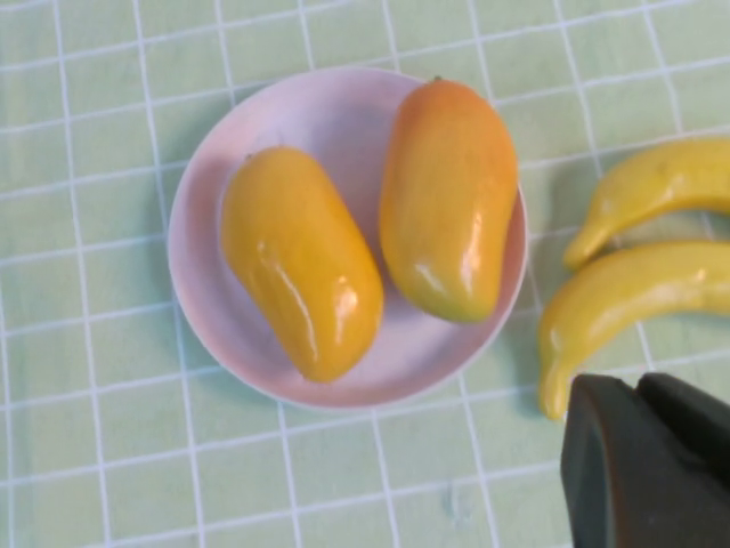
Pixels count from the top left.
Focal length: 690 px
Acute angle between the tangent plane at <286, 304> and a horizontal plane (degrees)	40
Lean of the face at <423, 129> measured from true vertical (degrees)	69
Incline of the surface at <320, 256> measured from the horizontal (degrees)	12
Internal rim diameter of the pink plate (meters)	0.177
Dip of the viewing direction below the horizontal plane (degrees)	76
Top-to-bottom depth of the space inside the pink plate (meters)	0.018
